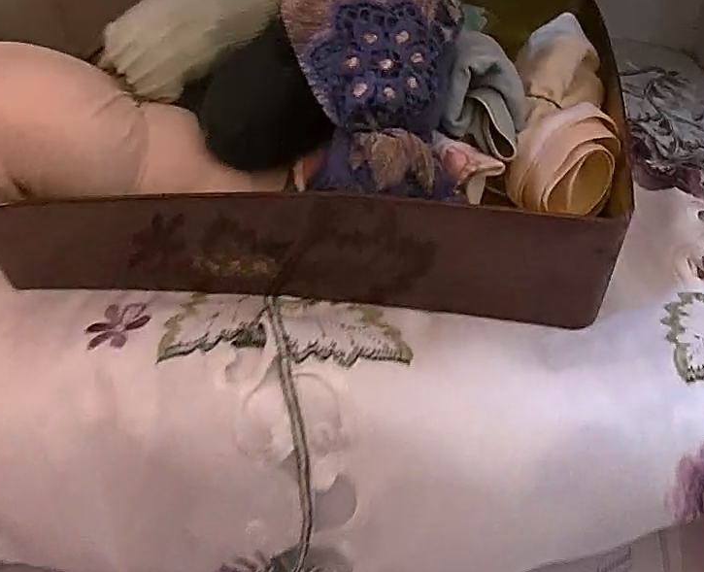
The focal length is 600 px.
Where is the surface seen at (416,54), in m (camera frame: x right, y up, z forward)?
(0.021, 0.087, 0.209)

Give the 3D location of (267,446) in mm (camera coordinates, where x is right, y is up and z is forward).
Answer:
(-30, -55, 199)

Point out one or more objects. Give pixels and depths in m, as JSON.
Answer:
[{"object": "embroidered pillow", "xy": [284, 452], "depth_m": 0.199}]

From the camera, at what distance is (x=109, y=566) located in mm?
228

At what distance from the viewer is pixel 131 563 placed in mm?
225

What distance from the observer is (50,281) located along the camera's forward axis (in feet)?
0.84

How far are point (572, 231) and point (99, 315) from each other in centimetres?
19.3

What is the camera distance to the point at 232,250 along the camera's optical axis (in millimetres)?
226

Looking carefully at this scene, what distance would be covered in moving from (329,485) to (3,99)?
21.2cm

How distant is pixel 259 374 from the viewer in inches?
8.44

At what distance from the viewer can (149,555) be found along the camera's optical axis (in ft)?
0.73

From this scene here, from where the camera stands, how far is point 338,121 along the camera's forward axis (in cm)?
21.8

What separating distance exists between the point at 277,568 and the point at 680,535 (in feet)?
0.70

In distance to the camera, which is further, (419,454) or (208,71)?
(208,71)

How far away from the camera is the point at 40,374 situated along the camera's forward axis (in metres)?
0.23

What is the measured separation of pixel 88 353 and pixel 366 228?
0.412ft
